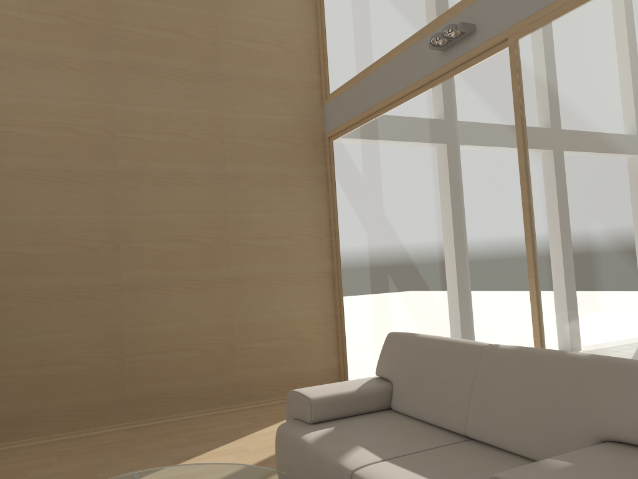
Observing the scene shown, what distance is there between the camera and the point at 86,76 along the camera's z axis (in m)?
4.89

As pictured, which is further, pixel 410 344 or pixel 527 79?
pixel 527 79

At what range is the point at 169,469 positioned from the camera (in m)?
2.56

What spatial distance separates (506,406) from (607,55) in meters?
1.89

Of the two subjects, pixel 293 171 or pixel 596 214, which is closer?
pixel 596 214

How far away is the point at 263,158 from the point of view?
555 cm

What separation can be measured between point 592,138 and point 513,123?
62cm

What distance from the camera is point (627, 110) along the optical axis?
2800 millimetres

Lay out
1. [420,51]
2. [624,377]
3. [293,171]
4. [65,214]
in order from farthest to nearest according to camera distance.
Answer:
[293,171] > [65,214] > [420,51] > [624,377]

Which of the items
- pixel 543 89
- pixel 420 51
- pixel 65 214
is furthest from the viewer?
pixel 65 214

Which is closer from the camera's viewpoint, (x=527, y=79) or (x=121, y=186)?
(x=527, y=79)

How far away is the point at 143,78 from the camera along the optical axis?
510 cm

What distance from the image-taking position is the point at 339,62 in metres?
5.58

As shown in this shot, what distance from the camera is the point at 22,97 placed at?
4648 mm

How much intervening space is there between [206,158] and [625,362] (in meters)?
4.13

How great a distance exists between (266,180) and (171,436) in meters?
2.52

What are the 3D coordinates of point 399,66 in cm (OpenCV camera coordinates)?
(67, -144, 460)

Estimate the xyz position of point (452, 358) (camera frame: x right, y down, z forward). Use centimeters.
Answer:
(67, 60, 278)

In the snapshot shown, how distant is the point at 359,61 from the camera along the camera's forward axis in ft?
17.2

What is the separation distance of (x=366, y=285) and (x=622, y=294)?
2.63 m

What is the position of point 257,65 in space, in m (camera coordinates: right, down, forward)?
(-0.63, -1.76, 5.60)

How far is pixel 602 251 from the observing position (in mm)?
2949

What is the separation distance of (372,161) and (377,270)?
3.28 feet
